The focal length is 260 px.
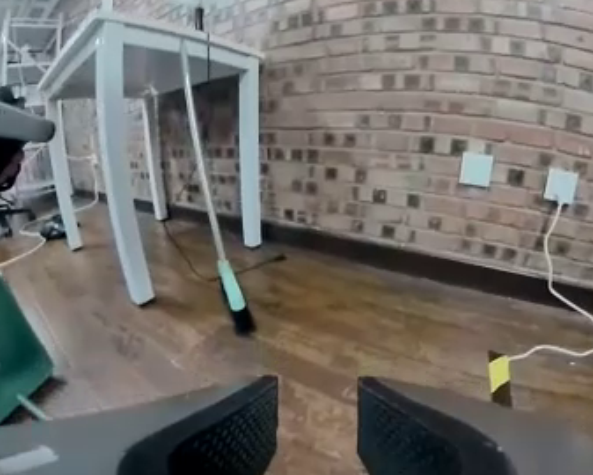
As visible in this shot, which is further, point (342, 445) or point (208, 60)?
point (208, 60)

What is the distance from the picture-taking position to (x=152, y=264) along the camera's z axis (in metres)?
0.94

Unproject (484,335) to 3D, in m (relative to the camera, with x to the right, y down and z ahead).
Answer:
(0.468, 0.244, 0.543)

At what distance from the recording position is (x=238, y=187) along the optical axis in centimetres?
115.7

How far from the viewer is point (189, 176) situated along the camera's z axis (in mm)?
1314

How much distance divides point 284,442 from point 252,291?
0.47 meters

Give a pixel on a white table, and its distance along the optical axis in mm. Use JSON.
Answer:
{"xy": [146, 43], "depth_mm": 533}

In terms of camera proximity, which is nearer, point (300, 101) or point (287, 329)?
point (287, 329)

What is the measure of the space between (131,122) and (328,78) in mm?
1350

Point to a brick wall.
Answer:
(544, 16)

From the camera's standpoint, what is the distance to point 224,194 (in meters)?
1.21

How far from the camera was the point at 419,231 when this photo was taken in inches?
31.44

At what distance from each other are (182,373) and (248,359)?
5.44 inches

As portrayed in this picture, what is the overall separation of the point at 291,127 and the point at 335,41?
0.33m

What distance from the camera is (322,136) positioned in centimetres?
88.2

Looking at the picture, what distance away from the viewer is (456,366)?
0.46 m

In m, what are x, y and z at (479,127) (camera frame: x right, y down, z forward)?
(0.509, -0.316, 0.618)

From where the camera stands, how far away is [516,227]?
63.3 centimetres

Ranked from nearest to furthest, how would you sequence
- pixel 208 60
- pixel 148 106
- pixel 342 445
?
pixel 342 445, pixel 208 60, pixel 148 106
